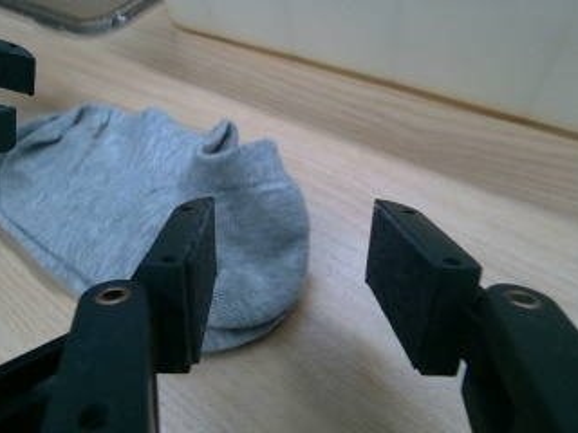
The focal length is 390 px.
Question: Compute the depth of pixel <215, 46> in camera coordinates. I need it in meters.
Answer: About 0.238 meters from the camera.

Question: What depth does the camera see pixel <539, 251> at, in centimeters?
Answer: Pixel <539, 251> sits about 13.6 centimeters away.

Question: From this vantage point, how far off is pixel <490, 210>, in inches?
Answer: Approximately 5.8 inches.

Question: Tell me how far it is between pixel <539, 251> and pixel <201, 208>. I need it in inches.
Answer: The distance is about 4.5 inches.

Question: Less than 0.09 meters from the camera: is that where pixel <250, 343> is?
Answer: Nope

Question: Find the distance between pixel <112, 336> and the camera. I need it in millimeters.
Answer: I'd say 56 millimeters.

